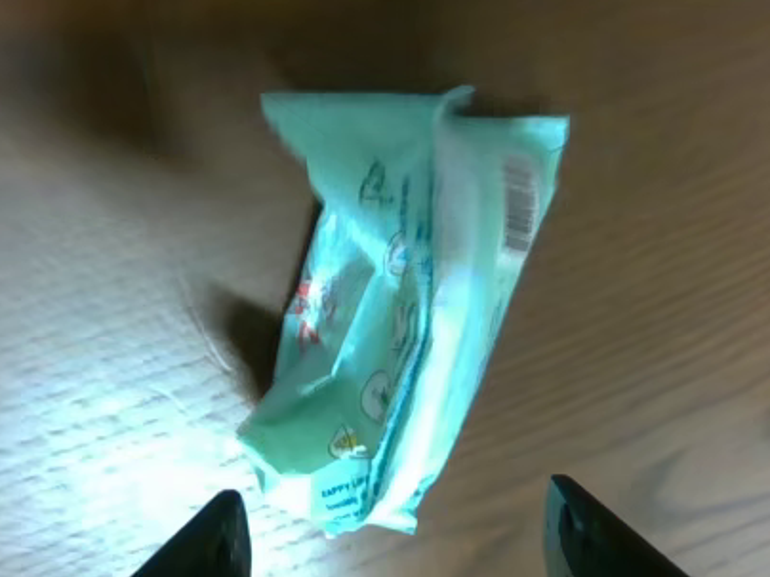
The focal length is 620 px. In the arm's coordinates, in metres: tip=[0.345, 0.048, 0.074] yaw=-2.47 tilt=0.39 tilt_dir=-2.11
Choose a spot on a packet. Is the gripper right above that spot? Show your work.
Packet: at (334, 421)
Going straight down, the gripper lands at: (294, 393)
Error right in the picture ~ 0.007 m
Error up in the picture ~ -0.004 m
Picture right, in the arm's axes = (cos(yaw), sin(yaw)) = (cos(-2.47), sin(-2.47)) = (-0.783, -0.622)
Picture up, in the arm's axes = (-sin(yaw), cos(yaw)) = (0.622, -0.783)
Move = error right * picture right + error up * picture up = 0.007 * (-0.783, -0.622) + (-0.004) * (0.622, -0.783) = (-0.008, -0.001) m
Goal = tip + move = (0.345, 0.048) + (-0.008, -0.001) = (0.337, 0.047) m
Distance to move = sqrt((-0.008)**2 + (-0.001)**2) = 0.008 m
Lined up (within 0.02 m)? 0.008 < 0.02, so yes
